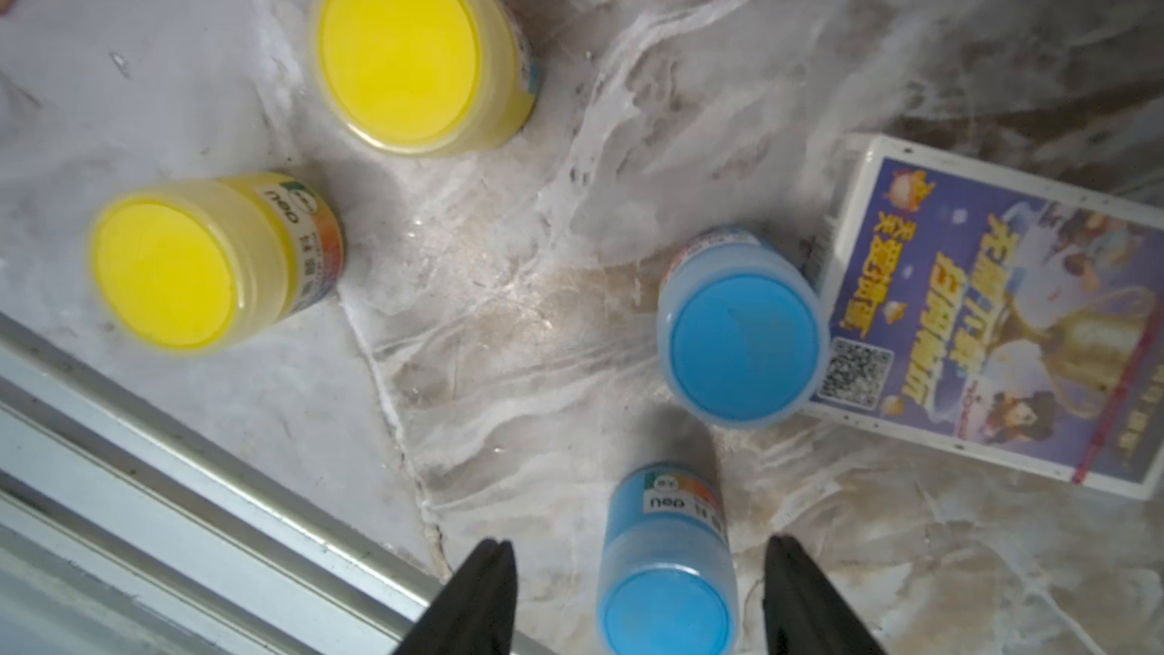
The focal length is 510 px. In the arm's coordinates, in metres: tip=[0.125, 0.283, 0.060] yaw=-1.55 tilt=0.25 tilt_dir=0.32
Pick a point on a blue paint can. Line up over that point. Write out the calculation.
Blue paint can: at (666, 616)
Where the gripper would land: (656, 429)
Offset right in the picture ≈ 0.004 m
Offset up in the picture ≈ -0.026 m
Picture right, in the arm's axes = (cos(yaw), sin(yaw)) = (cos(-1.55), sin(-1.55)) = (0.021, -1.000)
Picture up, in the arm's axes = (-sin(yaw), cos(yaw)) = (1.000, 0.021)
Move = offset right * picture right + offset up * picture up = 0.004 * (0.021, -1.000) + (-0.026) * (1.000, 0.021) = (-0.026, -0.005) m
Goal = tip + move = (0.125, 0.283) + (-0.026, -0.005) = (0.099, 0.278) m
Distance to move = sqrt((-0.026)^2 + (-0.005)^2) = 0.026 m
Lined up before the move (within 0.02 m)? 0.026 >= 0.02, so no
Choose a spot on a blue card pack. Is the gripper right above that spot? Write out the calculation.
Blue card pack: at (1039, 318)
Where the gripper would land: (656, 429)
Offset right in the picture ≈ 0.084 m
Offset up in the picture ≈ 0.038 m
Picture right, in the arm's axes = (cos(yaw), sin(yaw)) = (cos(-1.55), sin(-1.55)) = (0.021, -1.000)
Picture up, in the arm's axes = (-sin(yaw), cos(yaw)) = (1.000, 0.021)
Move = offset right * picture right + offset up * picture up = 0.084 * (0.021, -1.000) + 0.038 * (1.000, 0.021) = (0.040, -0.083) m
Goal = tip + move = (0.125, 0.283) + (0.040, -0.083) = (0.165, 0.200) m
Distance to move = sqrt(0.040^2 + (-0.083)^2) = 0.092 m
Lined up (within 0.02 m)? 0.092 >= 0.02, so no
